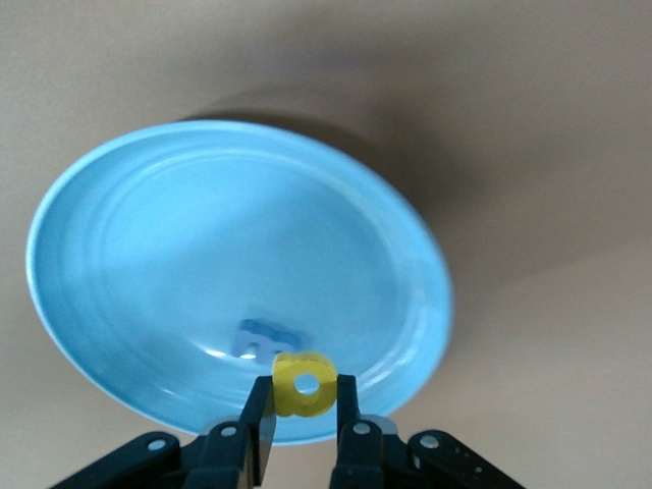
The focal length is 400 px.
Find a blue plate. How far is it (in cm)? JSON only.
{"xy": [200, 249], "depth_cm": 19.2}
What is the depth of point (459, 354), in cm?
23.1
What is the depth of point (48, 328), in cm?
19.1
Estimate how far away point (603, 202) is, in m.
0.178
